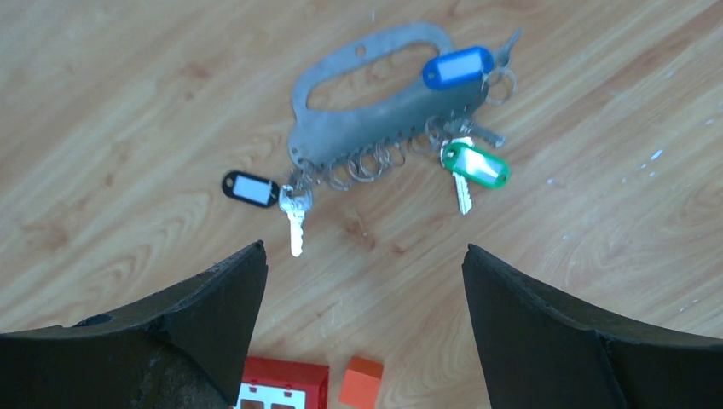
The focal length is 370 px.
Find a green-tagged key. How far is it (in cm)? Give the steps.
Pixel: (468, 161)
Edge pixels: (443, 151), (507, 179)
Apparent span = sqrt((507 - 443)**2 + (179 - 151)**2) = 70 px
Actual span ~ 4.8 cm
Distance = focal length * actual span / apparent span = 370 * 4.8 / 70 = 25.4 cm
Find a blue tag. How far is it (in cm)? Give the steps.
Pixel: (458, 67)
Edge pixels: (422, 78), (493, 57)
Apparent span = sqrt((493 - 422)**2 + (78 - 57)**2) = 74 px
Actual span ~ 5.0 cm
Distance = focal length * actual span / apparent span = 370 * 5.0 / 74 = 25.0 cm
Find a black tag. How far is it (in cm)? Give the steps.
Pixel: (247, 187)
Edge pixels: (246, 202), (254, 175)
Apparent span = sqrt((254 - 246)**2 + (202 - 175)**2) = 28 px
Actual span ~ 2.1 cm
Distance = focal length * actual span / apparent span = 370 * 2.1 / 28 = 27.8 cm
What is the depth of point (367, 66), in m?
0.272
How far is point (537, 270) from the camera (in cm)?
25.6
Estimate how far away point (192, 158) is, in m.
0.291
